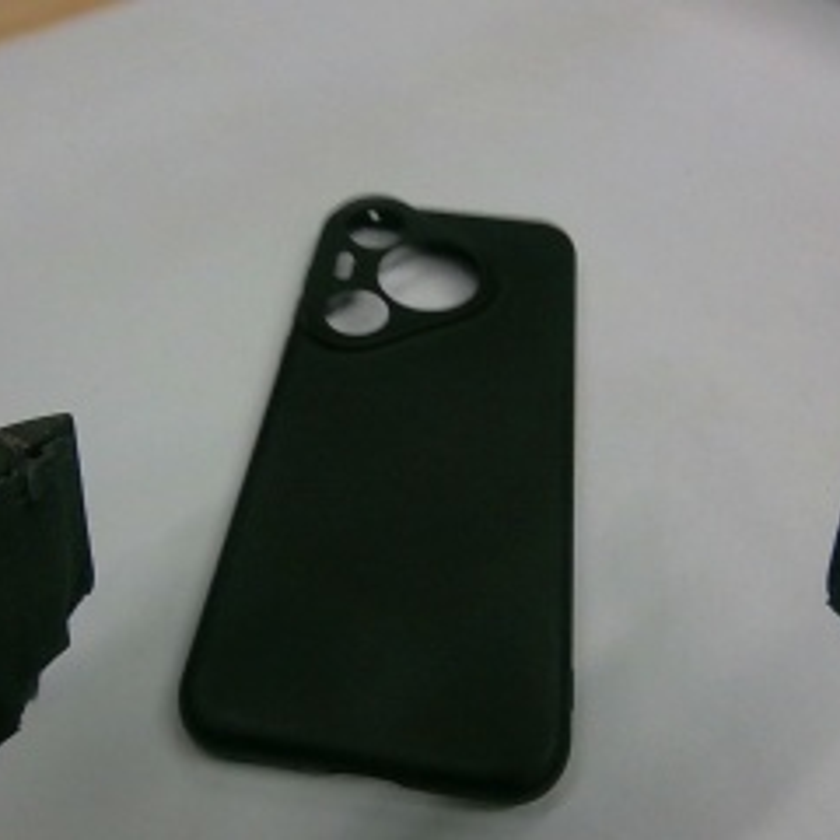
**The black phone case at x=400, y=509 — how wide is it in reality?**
Around 7.5 cm across.

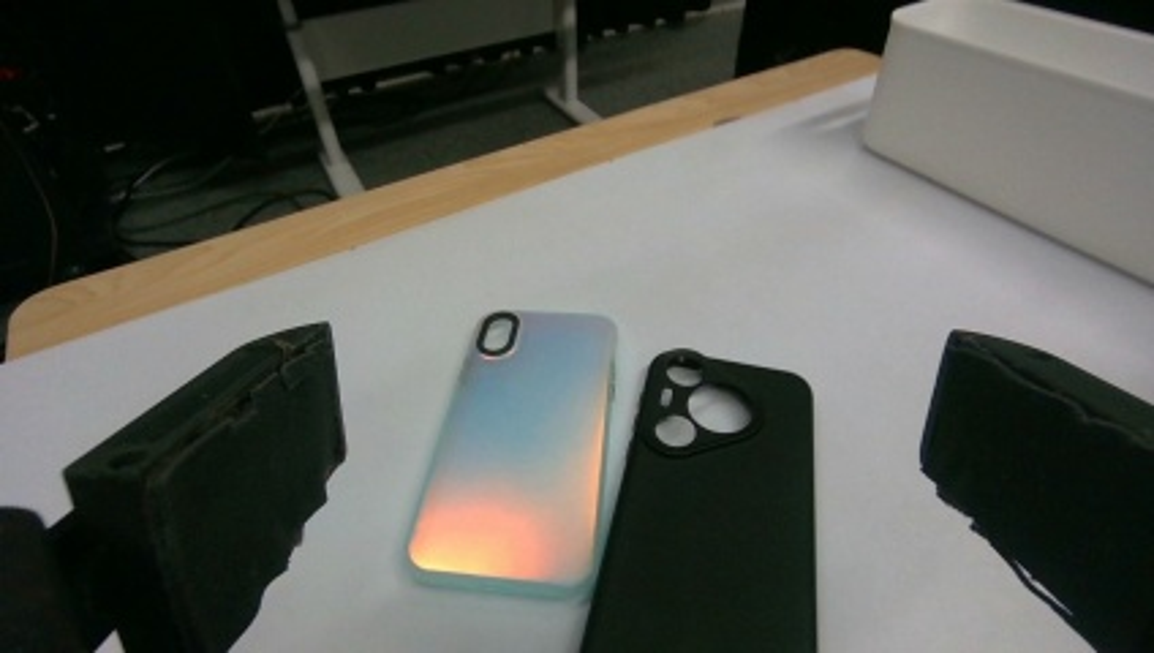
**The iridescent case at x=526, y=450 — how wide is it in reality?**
Around 7.4 cm across.

